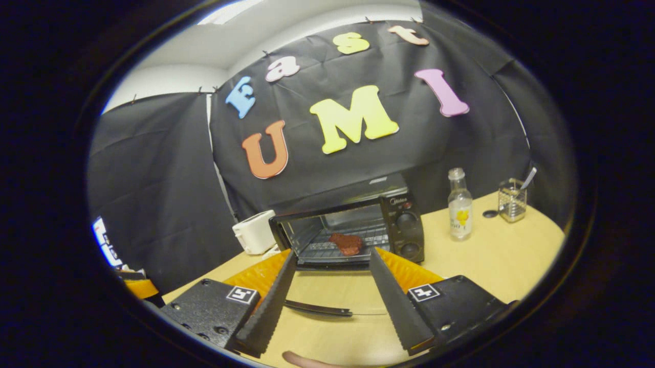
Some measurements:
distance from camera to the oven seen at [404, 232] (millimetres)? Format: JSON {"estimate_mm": 281}
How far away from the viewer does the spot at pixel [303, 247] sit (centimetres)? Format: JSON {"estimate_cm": 44.1}
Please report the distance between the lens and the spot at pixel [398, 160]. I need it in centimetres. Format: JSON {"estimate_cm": 63.2}
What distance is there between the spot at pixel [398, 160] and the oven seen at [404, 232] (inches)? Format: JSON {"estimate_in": 17.4}
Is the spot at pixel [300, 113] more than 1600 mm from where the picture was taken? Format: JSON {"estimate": false}
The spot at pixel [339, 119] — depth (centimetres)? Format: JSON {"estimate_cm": 68.9}
